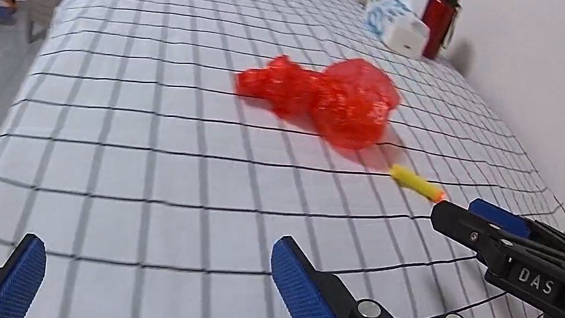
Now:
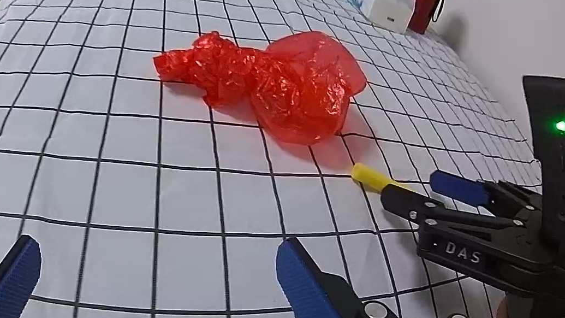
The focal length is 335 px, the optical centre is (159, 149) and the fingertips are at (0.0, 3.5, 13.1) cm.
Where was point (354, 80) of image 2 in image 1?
[393, 98]
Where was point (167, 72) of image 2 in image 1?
[246, 87]
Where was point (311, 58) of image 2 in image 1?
[358, 80]
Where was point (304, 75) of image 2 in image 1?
[354, 94]
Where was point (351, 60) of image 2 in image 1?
[389, 83]
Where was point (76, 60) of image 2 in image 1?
[158, 72]
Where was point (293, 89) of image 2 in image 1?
[349, 104]
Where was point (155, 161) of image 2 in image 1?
[245, 158]
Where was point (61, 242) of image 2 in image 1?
[184, 222]
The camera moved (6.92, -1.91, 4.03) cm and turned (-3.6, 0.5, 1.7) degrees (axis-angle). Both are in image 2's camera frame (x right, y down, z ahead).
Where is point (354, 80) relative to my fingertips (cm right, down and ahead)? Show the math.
Same point in image 1: (393, 98)
Lens distortion: too large to triangulate
Depth by eye ≈ 21.0 cm
Right of the camera ≈ 14.1 cm
Down from the camera ≈ -5.1 cm
From the fingertips = (right, down, depth) - fingertips = (14.1, -5.1, 21.0) - (0.0, 3.5, 13.1) = (14.1, -8.6, 7.9) cm
Would closing now pinch that exact spot? no
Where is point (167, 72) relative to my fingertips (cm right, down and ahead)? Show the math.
Same point in image 1: (246, 87)
Lens distortion: small
With the camera's turn undone = (246, 87) rotated by (3.6, -0.5, -1.7) degrees = (242, 63)
Shift in x = 242 - 167 = 75 px
Pixels from centre = 242 - 159 = 83 px
Depth = (focal length * move right - pixels from centre * move ahead) / shift = (335 * 6.92 - 83 * 4.03) / 75 = (2318.2 - 334.49) / 75 = 1983.71 / 75 = 26.4 cm
Right of the camera = (x - centre x) * depth / focal length = (167 - 159) * 26.4 / 335 = 0.6 cm
Down from the camera = (y - centre y) * depth / focal length = (72 - 149) * 26.4 / 335 = -6.1 cm
From the fingertips = (right, down, depth) - fingertips = (0.6, -6.1, 26.4) - (0.0, 3.5, 13.1) = (0.6, -9.6, 13.3) cm
Would closing now pinch that exact spot? no
